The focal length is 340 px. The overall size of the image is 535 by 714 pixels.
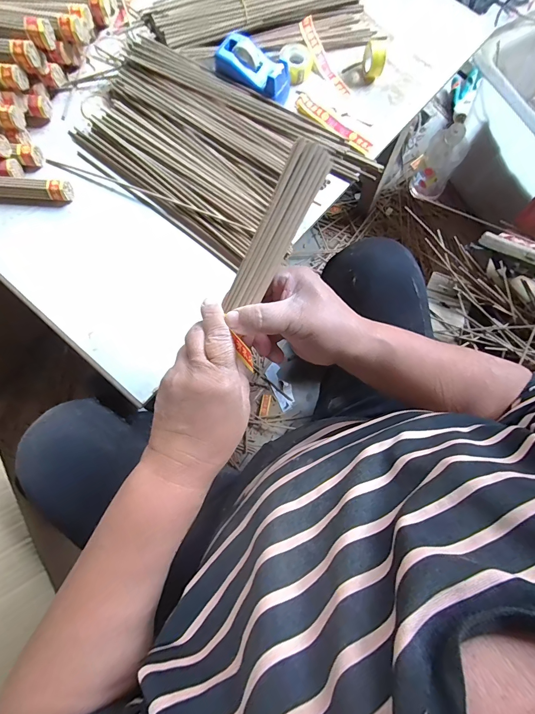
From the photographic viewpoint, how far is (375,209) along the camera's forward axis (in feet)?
3.065

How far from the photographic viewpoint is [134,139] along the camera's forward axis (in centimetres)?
46.7

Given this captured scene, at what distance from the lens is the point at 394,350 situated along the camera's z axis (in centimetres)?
27.4

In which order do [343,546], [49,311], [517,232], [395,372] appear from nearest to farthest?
[343,546] → [395,372] → [49,311] → [517,232]

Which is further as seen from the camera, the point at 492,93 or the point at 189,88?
the point at 492,93

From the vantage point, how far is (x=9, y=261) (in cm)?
43.0

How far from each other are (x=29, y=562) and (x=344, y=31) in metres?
0.880

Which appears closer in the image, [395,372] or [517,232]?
[395,372]

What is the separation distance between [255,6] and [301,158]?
17.83 inches

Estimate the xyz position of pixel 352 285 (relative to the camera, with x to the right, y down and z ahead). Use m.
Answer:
(0.110, -0.093, 0.440)

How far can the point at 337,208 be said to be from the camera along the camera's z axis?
0.945 meters

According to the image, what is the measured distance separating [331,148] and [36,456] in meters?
0.531

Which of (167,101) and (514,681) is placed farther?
(167,101)

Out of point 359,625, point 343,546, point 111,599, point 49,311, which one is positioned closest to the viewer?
point 359,625

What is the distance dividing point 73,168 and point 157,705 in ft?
1.853

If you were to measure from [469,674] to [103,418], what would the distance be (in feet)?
1.300

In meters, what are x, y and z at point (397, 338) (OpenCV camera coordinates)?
(0.106, -0.015, 0.278)

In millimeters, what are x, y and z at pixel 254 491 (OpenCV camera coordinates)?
(-10, 97, 245)

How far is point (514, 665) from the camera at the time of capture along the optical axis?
127mm

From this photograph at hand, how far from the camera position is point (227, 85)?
468mm

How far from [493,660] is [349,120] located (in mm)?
588

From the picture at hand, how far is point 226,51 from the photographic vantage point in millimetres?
454

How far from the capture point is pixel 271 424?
817 millimetres
